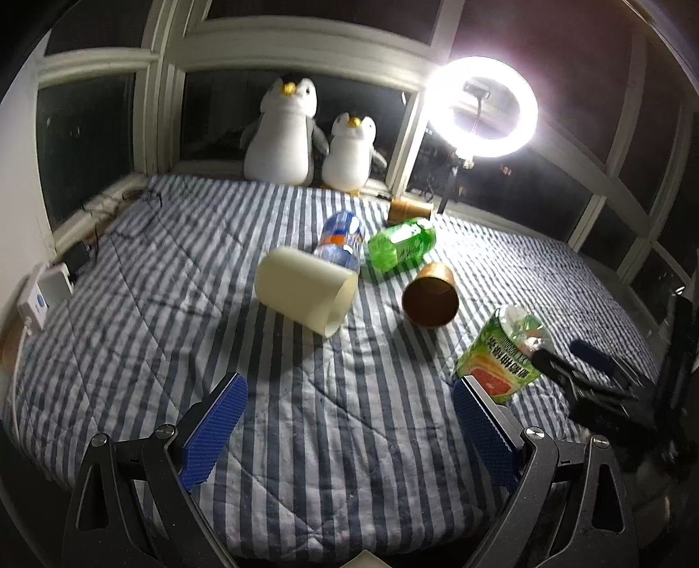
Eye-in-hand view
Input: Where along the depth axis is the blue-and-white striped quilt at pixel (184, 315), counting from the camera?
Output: 0.267 m
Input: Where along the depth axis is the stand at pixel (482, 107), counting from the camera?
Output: 0.512 m
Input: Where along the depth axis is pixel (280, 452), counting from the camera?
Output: 0.193 m
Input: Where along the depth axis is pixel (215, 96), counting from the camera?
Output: 0.523 m
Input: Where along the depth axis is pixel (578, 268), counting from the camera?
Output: 0.653 m
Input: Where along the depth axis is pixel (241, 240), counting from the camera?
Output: 0.399 m
